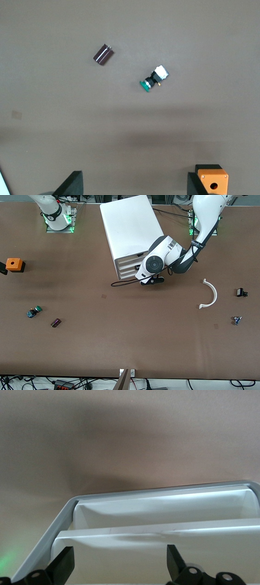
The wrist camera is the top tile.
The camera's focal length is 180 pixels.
fingertip-to-button at (x=154, y=78) lateral offset: 30 millimeters to the right
lateral move to align with the capacitor at (x=103, y=55): 105 millimeters to the left
tool tip to the capacitor at (x=103, y=55) along axis: 334 millimeters
